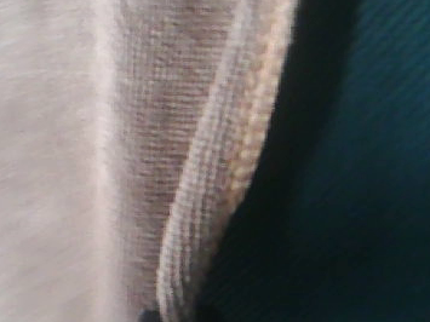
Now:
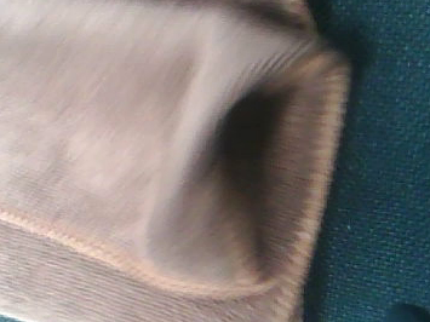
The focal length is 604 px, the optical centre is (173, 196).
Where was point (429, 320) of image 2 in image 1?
on the gripper
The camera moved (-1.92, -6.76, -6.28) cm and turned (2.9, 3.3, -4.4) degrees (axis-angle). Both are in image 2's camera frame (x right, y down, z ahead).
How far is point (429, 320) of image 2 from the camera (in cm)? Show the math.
In image 1: it moves with the camera, so can't triangulate
Depth ~ 10.8 cm
